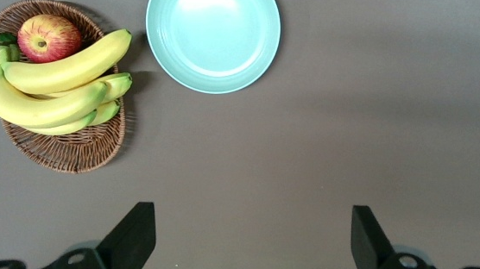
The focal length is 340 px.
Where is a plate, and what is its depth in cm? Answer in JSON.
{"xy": [213, 16], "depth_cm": 50.3}
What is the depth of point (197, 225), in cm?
61.6
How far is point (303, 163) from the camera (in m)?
0.572
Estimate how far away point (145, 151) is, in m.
0.578
